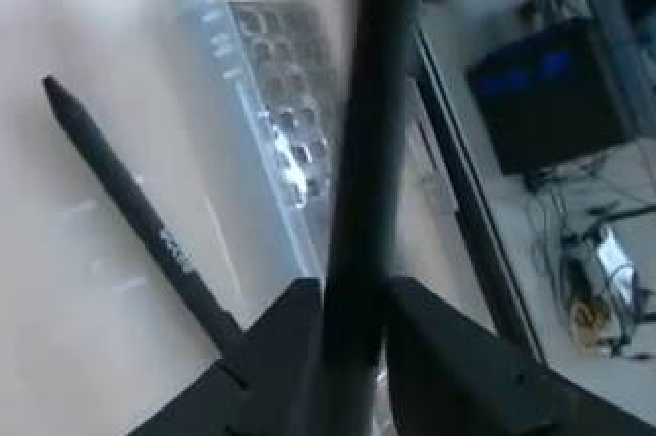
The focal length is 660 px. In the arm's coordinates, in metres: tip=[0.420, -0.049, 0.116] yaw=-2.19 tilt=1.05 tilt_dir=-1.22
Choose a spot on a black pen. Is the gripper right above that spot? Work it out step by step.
Black pen: pixel (373, 82)
Going straight down, the gripper lands at: (27, 394)
Gap right in the image ≈ -0.018 m, after correcting for the viewing angle (in raw pixels, the point is right of the landing spot)
Gap up in the image ≈ 0.028 m
Image right, in the arm's axes = (cos(yaw), sin(yaw)) = (cos(-2.19), sin(-2.19)) = (-0.580, -0.814)
Image up, in the arm's axes = (-sin(yaw), cos(yaw)) = (0.814, -0.580)
Move = gap right · image right + gap up · image up = -0.018 · (-0.580, -0.814) + 0.028 · (0.814, -0.580) = (0.033, -0.002) m
Goal = tip + move = (0.420, -0.049) + (0.033, -0.002) = (0.453, -0.051) m
Length of the move = √(0.033² + (-0.002)²) = 0.033 m
Lined up (within 0.02 m)? 0.033 ≥ 0.02, so no
